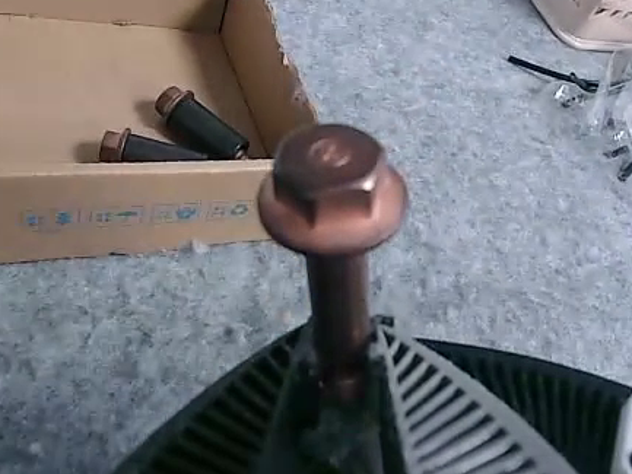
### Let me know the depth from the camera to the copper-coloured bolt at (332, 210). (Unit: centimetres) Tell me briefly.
Around 8.5 centimetres.

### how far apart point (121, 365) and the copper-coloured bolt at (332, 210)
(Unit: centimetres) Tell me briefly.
Best guess: 18.0 centimetres.

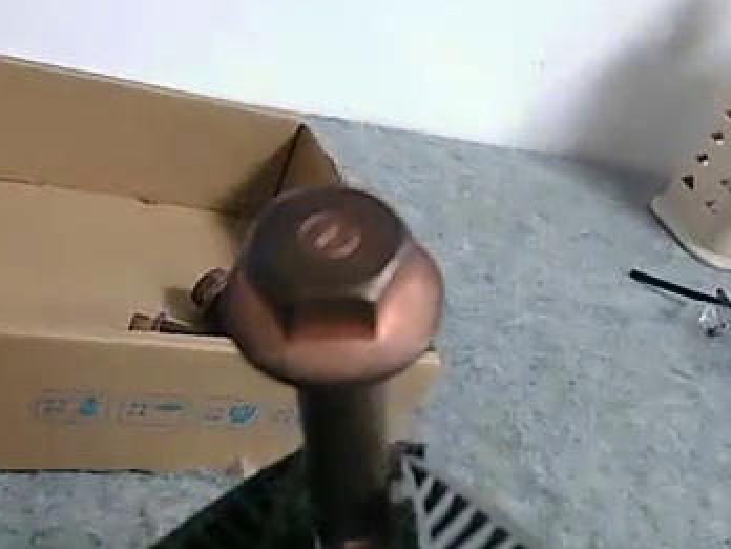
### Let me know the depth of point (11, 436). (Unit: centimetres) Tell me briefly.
Around 24.8 centimetres.

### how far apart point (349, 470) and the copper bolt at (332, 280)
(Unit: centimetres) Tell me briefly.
Best guess: 3.0 centimetres.

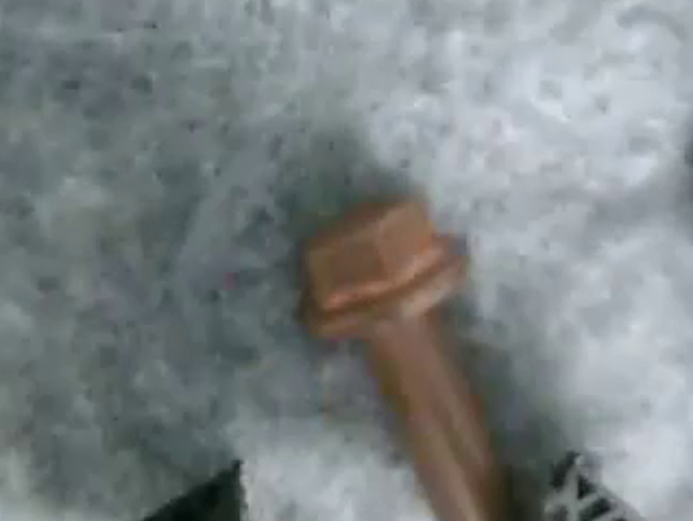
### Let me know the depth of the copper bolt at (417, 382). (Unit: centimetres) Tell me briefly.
Around 11.3 centimetres.

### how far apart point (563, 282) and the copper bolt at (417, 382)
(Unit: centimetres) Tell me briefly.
Best guess: 2.2 centimetres.

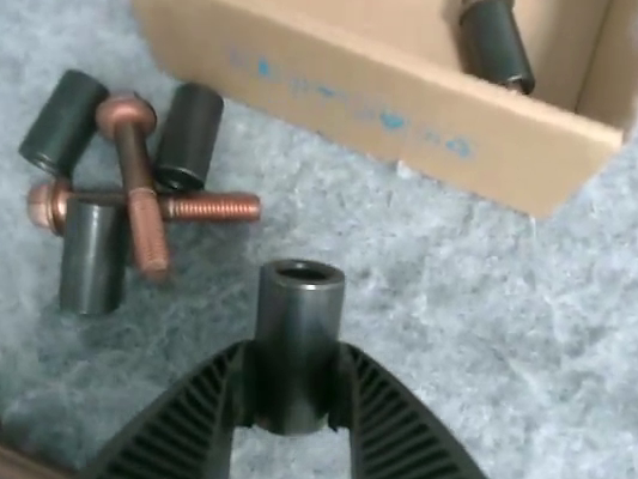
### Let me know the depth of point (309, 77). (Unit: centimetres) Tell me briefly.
Around 16.9 centimetres.

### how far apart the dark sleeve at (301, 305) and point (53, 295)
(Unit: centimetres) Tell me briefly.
Best guess: 10.8 centimetres.

